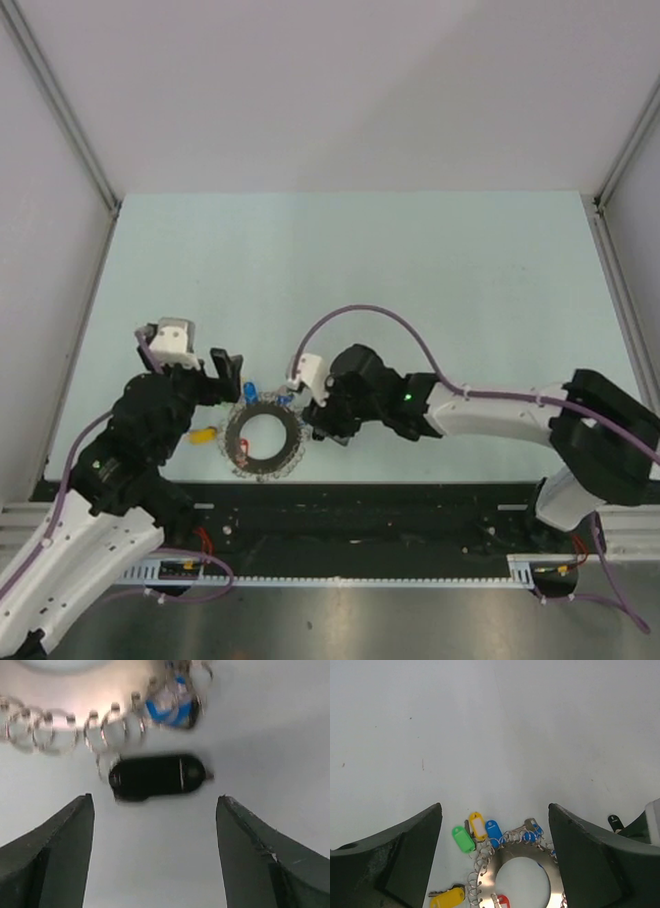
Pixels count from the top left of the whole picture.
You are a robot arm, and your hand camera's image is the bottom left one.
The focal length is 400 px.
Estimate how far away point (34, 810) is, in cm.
20.8
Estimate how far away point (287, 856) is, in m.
0.088
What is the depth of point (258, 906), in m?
0.088
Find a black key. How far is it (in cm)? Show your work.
Pixel: (158, 777)
Edges: (109, 782), (208, 771)
Apparent size = √((208 − 109)² + (782 − 771)²) = 100 px
Real size ≈ 5.1 cm
Depth = focal length × real size ÷ apparent size = 400 × 5.1 ÷ 100 = 20.4 cm
